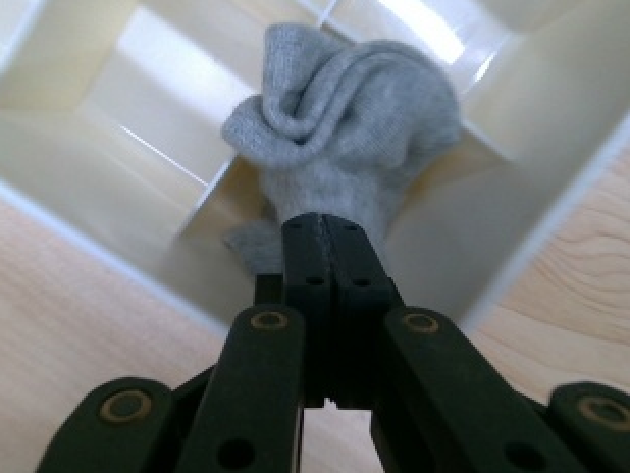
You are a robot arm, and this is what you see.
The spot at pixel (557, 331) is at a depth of 17.8 centimetres.
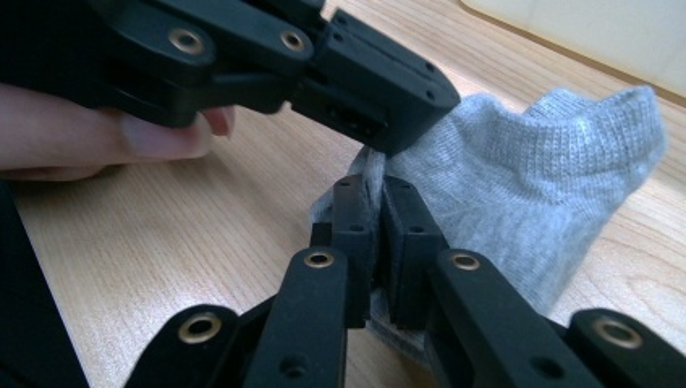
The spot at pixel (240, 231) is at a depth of 12.6 centimetres.
